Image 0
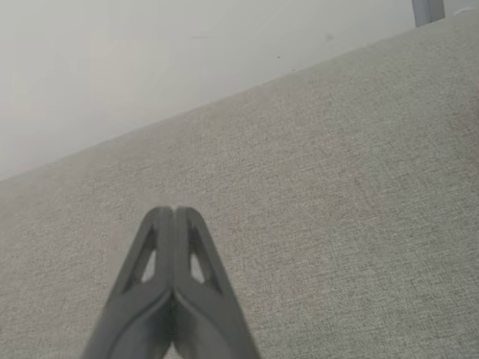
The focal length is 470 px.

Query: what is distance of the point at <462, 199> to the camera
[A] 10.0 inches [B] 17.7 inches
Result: A
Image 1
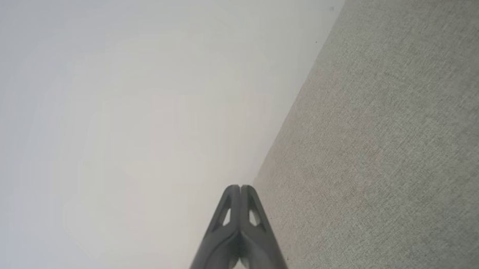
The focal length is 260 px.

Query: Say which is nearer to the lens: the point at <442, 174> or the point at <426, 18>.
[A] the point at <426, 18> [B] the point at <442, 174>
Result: B
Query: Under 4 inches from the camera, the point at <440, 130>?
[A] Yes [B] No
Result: B
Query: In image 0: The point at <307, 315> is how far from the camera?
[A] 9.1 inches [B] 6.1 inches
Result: A
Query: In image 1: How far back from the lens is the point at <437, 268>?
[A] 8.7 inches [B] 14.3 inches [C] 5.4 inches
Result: C
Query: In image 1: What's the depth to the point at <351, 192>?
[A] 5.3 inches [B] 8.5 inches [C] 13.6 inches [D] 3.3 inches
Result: B
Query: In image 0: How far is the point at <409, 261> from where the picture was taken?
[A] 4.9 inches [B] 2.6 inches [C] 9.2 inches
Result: C
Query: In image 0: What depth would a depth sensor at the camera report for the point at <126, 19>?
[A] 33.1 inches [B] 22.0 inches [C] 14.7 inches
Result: B
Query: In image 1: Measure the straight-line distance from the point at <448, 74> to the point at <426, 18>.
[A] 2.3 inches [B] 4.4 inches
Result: A
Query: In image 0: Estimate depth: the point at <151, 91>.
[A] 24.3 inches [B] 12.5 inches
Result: A
